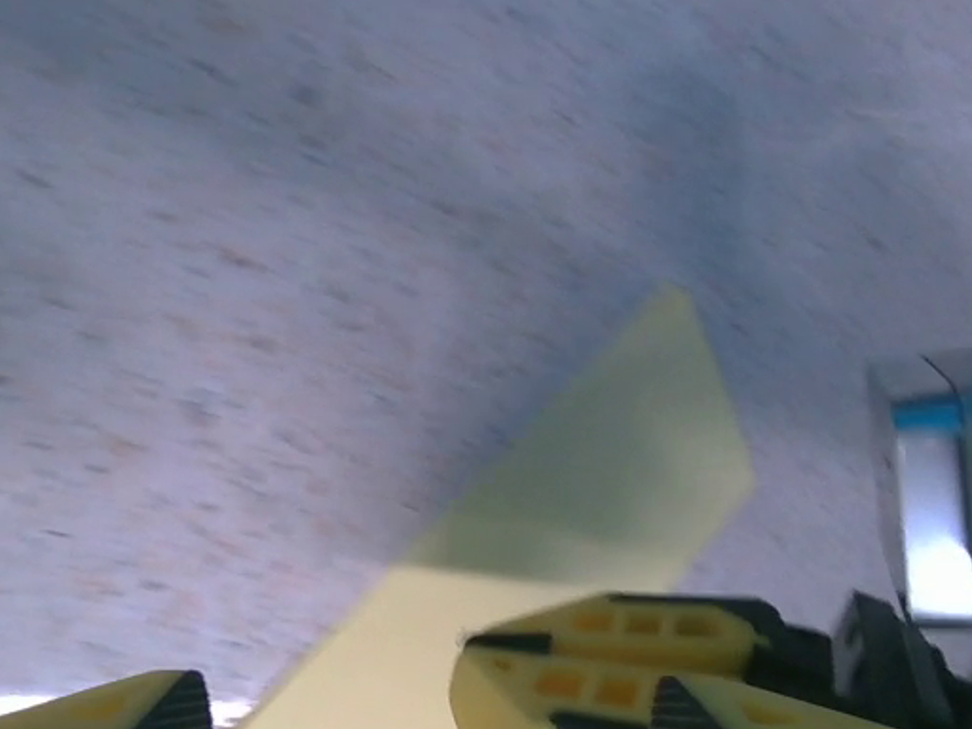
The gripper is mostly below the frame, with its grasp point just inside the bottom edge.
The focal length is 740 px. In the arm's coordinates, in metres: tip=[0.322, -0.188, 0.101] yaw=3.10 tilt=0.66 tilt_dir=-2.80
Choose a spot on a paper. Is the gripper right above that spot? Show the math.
Paper: pixel (623, 477)
Going straight down, the gripper lands at: (194, 513)
Error right in the image ≈ 0.142 m
Error up in the image ≈ -0.016 m (measured parallel to the ground, though from here the point appears above the landing spot)
Image right, in the arm's axes = (cos(yaw), sin(yaw)) = (cos(3.10), sin(3.10)) = (-0.999, 0.042)
Image up, in the arm's axes = (-sin(yaw), cos(yaw)) = (-0.042, -0.999)
Move = error right * image right + error up * image up = 0.142 * (-0.999, 0.042) + (-0.016) * (-0.042, -0.999) = (-0.141, 0.022) m
Target = tip + move = (0.322, -0.188) + (-0.141, 0.022) = (0.181, -0.166) m
Length of the move = sqrt((-0.141)^2 + 0.022^2) = 0.143 m
Lined up (within 0.02 m)? 0.143 >= 0.02, so no
